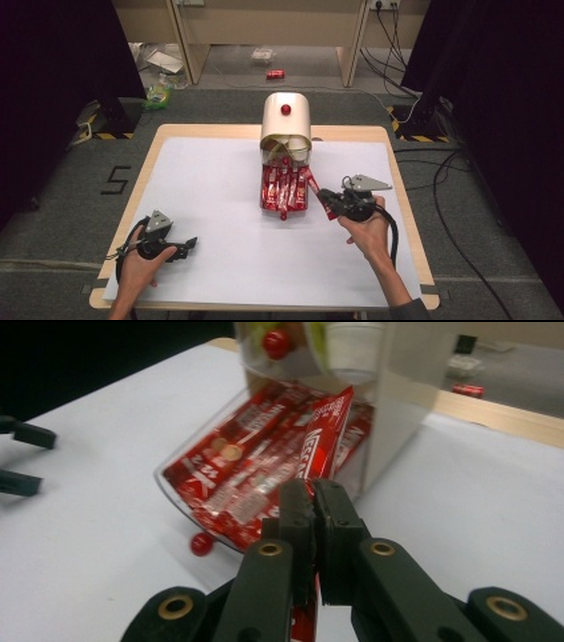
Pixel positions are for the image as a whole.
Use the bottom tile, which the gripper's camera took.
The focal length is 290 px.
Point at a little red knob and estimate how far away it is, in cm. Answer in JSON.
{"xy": [201, 543], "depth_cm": 20.2}
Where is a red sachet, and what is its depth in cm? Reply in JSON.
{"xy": [330, 428], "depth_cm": 14.1}
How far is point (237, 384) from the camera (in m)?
0.44
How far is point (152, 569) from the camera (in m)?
0.23
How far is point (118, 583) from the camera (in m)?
0.23
